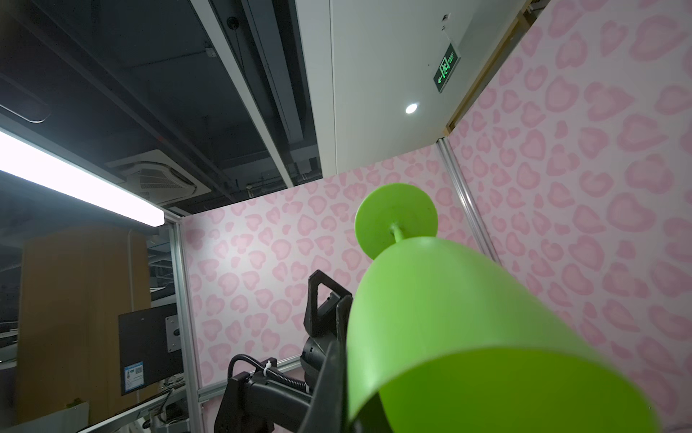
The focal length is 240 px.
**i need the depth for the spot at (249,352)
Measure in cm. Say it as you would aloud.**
Seventy-seven centimetres

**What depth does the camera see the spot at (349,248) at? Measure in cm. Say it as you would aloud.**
Eighty-seven centimetres

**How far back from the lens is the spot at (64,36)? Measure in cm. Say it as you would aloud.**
One hundred fifty-one centimetres

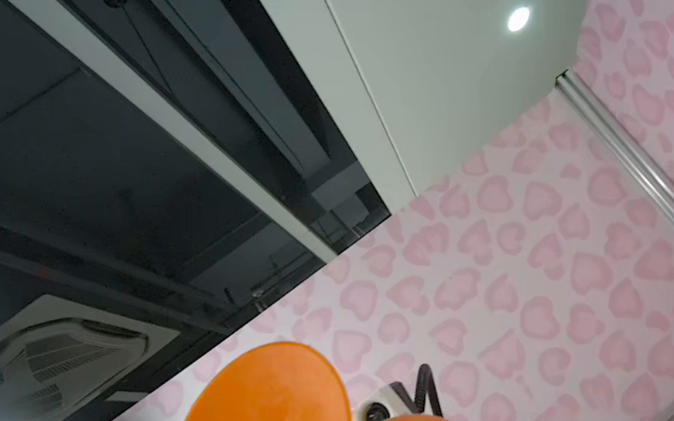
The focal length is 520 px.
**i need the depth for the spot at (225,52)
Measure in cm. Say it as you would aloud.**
Two hundred sixty-two centimetres

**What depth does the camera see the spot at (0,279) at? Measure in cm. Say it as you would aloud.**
Two hundred sixty-eight centimetres

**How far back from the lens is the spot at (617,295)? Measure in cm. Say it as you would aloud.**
Seventy-eight centimetres

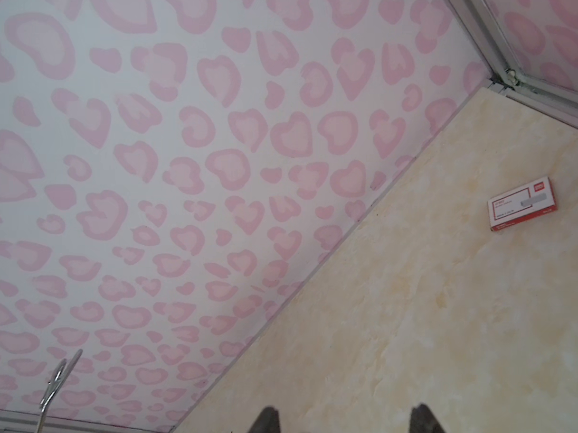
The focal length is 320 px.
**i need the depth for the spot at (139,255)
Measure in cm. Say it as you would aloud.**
Sixty-five centimetres

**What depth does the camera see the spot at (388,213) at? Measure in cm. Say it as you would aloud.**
Fifty-four centimetres

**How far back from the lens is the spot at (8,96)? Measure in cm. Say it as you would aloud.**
Fifty-one centimetres

